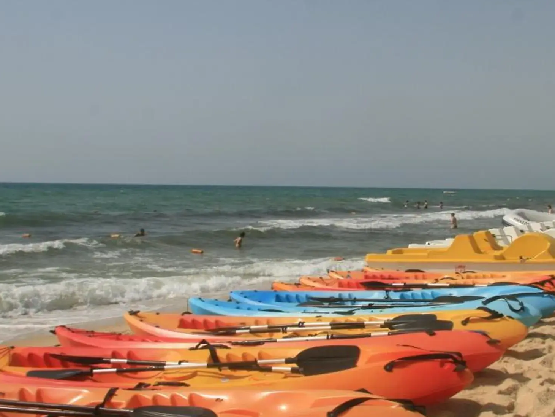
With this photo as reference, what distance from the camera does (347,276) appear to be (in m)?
10.1

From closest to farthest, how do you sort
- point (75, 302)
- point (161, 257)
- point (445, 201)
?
1. point (75, 302)
2. point (161, 257)
3. point (445, 201)

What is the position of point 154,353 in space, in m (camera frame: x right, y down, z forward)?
(-1.01, 1.22, 5.62)

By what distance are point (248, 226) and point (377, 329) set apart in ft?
72.3

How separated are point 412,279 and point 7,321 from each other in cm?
559

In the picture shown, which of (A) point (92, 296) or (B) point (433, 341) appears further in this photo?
(A) point (92, 296)

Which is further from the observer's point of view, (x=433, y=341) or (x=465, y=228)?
(x=465, y=228)

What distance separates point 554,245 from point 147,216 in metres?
24.7

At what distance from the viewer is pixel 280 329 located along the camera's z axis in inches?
242

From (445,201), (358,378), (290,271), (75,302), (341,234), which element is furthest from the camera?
(445,201)

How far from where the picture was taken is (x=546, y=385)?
15.2 feet

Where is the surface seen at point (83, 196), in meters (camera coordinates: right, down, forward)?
(-14.61, -0.83, 53.10)

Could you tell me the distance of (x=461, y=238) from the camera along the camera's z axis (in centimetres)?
1066

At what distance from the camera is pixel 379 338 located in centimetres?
494

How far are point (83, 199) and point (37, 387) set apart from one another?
44.4 m

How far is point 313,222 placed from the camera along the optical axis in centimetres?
3139

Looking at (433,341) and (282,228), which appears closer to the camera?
(433,341)

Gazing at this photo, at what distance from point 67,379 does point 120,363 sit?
1.32ft

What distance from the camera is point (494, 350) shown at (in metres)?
4.81

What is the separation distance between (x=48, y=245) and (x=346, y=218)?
1860 cm

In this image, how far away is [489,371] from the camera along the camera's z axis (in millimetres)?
5114

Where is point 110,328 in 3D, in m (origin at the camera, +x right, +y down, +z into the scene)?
(-2.05, 1.53, 8.55)

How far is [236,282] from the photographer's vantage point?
12512mm
